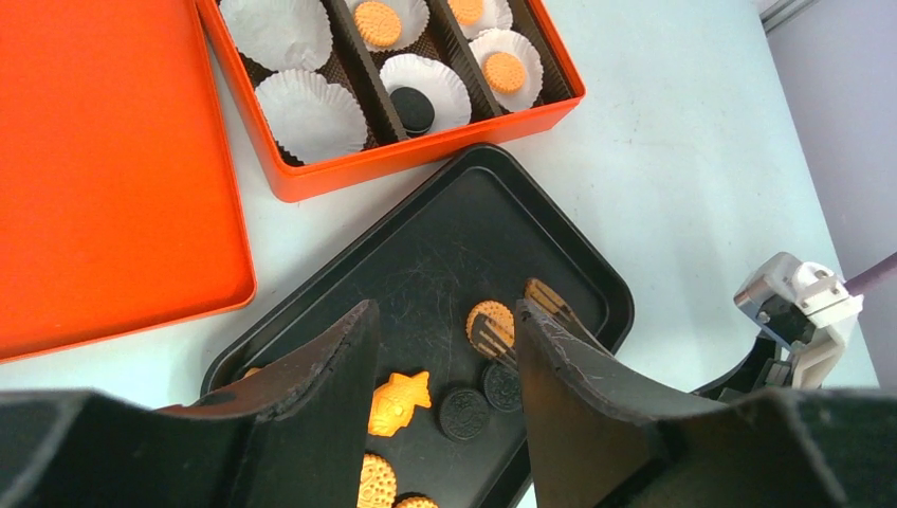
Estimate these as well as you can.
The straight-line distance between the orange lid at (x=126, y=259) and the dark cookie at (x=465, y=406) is 0.276 meters.
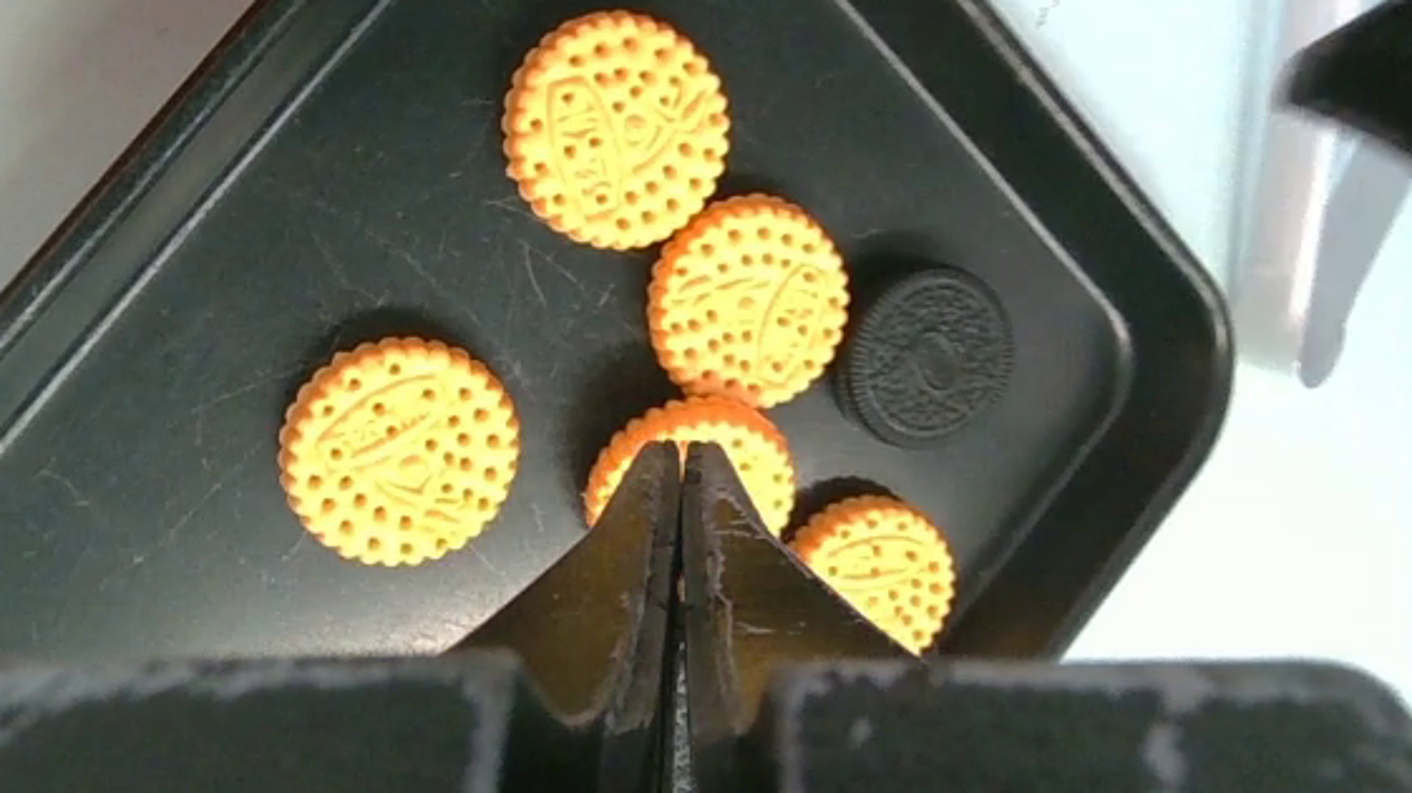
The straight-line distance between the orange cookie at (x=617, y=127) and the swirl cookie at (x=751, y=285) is 0.047 meters.
